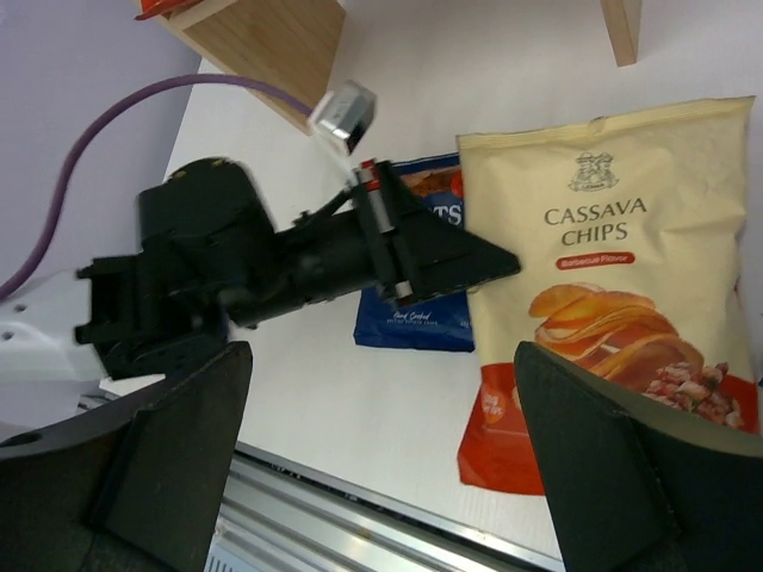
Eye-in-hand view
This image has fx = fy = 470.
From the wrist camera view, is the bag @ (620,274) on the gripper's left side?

No.

